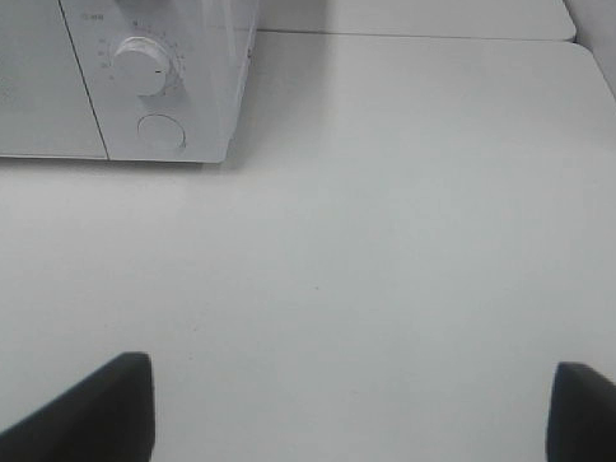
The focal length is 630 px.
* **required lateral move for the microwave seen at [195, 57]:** Left.
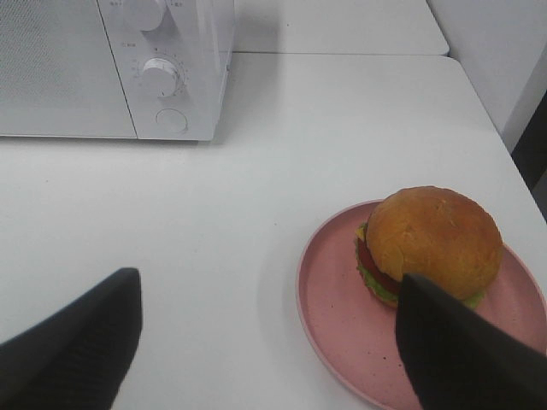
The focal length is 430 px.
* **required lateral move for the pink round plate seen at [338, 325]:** Right.
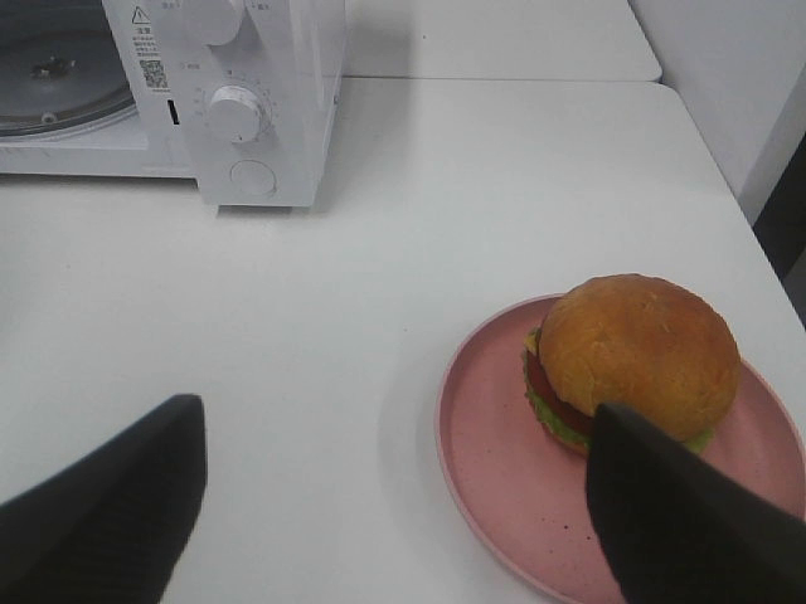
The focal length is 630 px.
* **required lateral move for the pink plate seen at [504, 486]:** Right.
